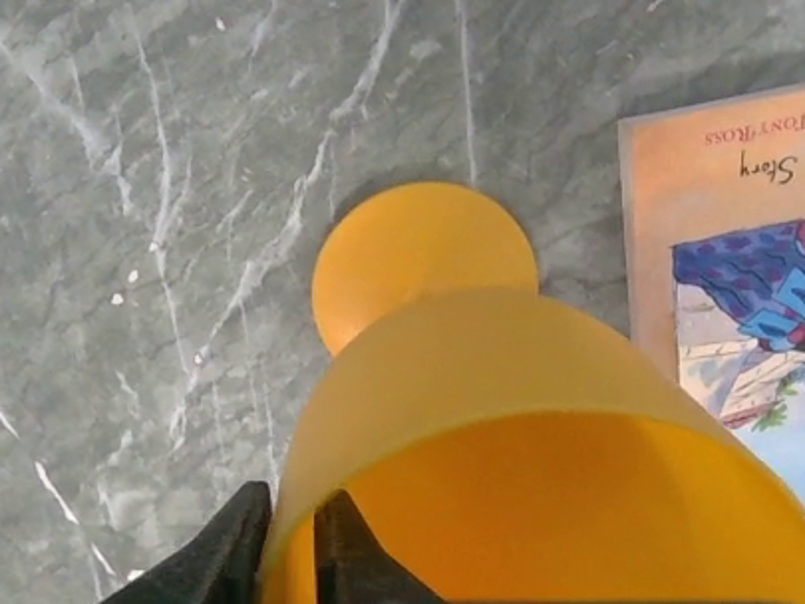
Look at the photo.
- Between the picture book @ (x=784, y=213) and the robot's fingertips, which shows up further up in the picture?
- The picture book @ (x=784, y=213) is further up in the picture.
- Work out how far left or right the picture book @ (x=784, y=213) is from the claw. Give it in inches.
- It's 5.5 inches to the right.
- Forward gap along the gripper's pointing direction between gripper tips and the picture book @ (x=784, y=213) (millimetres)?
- Roughly 112 millimetres ahead of the tips.
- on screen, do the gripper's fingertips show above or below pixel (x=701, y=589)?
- In the photo, the gripper's fingertips are above pixel (x=701, y=589).
